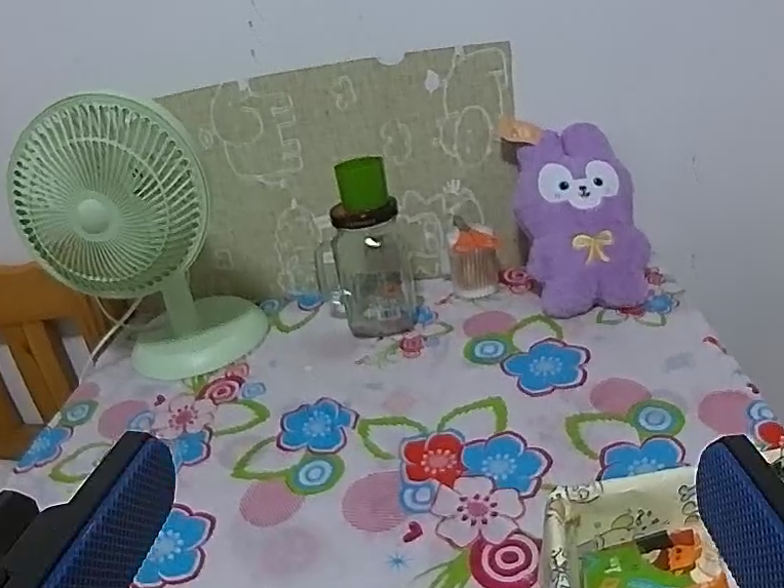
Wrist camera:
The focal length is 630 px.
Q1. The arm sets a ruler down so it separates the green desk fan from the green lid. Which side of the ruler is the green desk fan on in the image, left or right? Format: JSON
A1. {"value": "left"}

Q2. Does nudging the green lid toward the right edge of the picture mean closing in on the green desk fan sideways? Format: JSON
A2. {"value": "no"}

